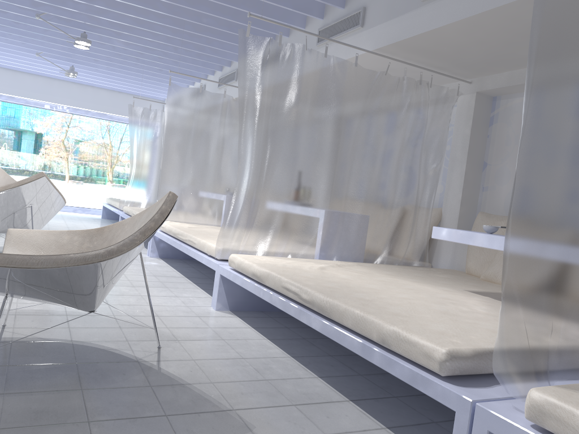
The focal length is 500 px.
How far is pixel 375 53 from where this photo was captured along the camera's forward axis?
12.4 ft

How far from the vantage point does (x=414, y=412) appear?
80.3 inches

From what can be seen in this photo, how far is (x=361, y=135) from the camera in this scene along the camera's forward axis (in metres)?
3.82

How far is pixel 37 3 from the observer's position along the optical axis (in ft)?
17.5

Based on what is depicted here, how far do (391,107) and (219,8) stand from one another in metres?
2.09

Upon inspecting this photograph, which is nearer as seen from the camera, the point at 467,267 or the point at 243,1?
the point at 467,267

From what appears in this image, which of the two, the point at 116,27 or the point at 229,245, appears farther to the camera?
the point at 116,27

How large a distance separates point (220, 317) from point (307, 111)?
155 centimetres

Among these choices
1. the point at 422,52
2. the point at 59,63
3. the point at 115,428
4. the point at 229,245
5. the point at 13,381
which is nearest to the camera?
the point at 115,428

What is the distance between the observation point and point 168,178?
5382mm

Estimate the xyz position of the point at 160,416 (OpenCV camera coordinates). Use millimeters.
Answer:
(-441, 682, 1711)

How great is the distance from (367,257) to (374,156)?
79 cm

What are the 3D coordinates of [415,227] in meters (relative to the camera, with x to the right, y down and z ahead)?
(1.05, 0.09, 4.18)

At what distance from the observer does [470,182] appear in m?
4.22

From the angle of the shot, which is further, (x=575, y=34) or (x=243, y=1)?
(x=243, y=1)

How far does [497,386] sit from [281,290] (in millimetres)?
1195

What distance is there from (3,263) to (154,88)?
7.81 m

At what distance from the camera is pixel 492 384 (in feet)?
5.15

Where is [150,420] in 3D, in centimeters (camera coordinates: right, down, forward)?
(-46, 68, 168)

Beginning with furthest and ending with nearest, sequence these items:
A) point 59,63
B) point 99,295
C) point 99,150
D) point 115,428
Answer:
point 99,150 → point 59,63 → point 99,295 → point 115,428

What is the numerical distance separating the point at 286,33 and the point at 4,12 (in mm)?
3372

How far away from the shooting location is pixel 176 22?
17.5 feet

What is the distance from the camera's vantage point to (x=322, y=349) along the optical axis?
2754 millimetres
